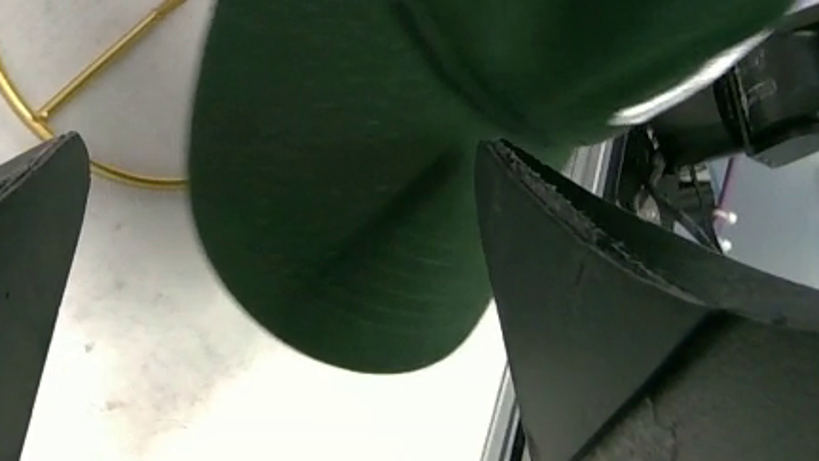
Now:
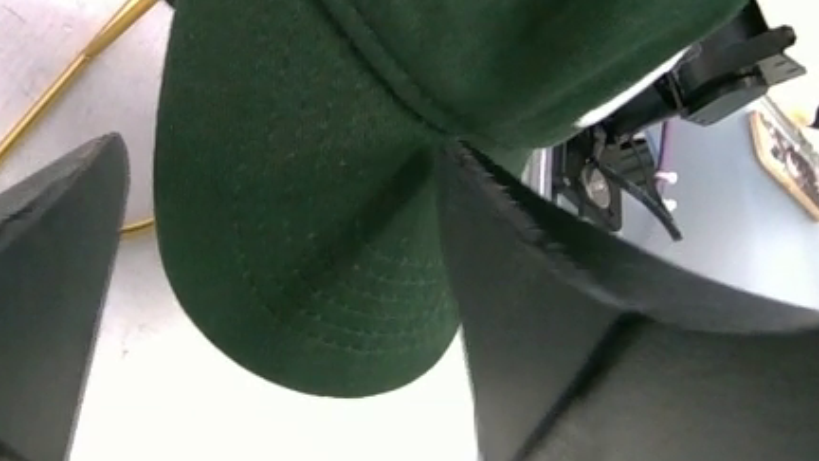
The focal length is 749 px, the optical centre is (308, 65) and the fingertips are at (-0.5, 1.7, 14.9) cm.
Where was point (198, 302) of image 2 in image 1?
[228, 260]
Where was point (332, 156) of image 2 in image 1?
[366, 113]
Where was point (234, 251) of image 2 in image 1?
[268, 195]
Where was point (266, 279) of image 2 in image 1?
[292, 245]
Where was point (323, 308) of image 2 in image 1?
[347, 280]
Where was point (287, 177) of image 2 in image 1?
[319, 127]
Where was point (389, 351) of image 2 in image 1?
[411, 331]
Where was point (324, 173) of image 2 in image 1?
[357, 129]
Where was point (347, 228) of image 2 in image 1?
[375, 194]
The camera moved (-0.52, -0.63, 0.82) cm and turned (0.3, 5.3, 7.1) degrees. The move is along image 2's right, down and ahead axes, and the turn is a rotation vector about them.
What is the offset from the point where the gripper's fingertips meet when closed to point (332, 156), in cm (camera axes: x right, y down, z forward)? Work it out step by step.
Match in image 1: (366, 113)
Lens distortion: small
Corrected for the turn = (366, 113) rotated by (-0.3, -5.3, -7.1) degrees = (302, 114)
Parallax in y = 114 - 156 = -42 px
Pixels from centre = 114 - 65 = 49 px
Depth = (focal length * move down - pixels from centre * move ahead) / parallax = (749 * (-0.63) - 49 * 0.82) / (-42) = (-471.87 - 40.18) / (-42) = -512.05 / (-42) = 12.2 cm
Right of the camera = (x - centre x) * depth / focal length = (332 - 308) * 12.2 / 749 = 0.4 cm
Down from the camera = (y - centre y) * depth / focal length = (156 - 65) * 12.2 / 749 = 1.5 cm
Offset = (right, down, depth) - fingertips = (0.4, 1.5, 12.2) - (-0.5, 1.7, 14.9) = (0.9, -0.2, -2.7) cm
Between the fingers? no
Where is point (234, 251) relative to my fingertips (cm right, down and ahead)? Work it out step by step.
Match in image 1: (268, 195)
Lens distortion: small
Corrected for the turn = (268, 195) rotated by (-0.3, -5.3, -7.1) degrees = (215, 208)
Parallax in y = 208 - 251 = -43 px
Pixels from centre = 208 - 65 = 143 px
Depth = (focal length * move down - pixels from centre * move ahead) / parallax = (749 * (-0.63) - 143 * 0.82) / (-43) = (-471.87 - 117.26) / (-43) = -589.13 / (-43) = 13.7 cm
Right of the camera = (x - centre x) * depth / focal length = (234 - 308) * 13.7 / 749 = -1.4 cm
Down from the camera = (y - centre y) * depth / focal length = (251 - 65) * 13.7 / 749 = 3.4 cm
Offset = (right, down, depth) - fingertips = (-1.4, 3.4, 13.7) - (-0.5, 1.7, 14.9) = (-0.9, 1.7, -1.2) cm
Between the fingers? yes
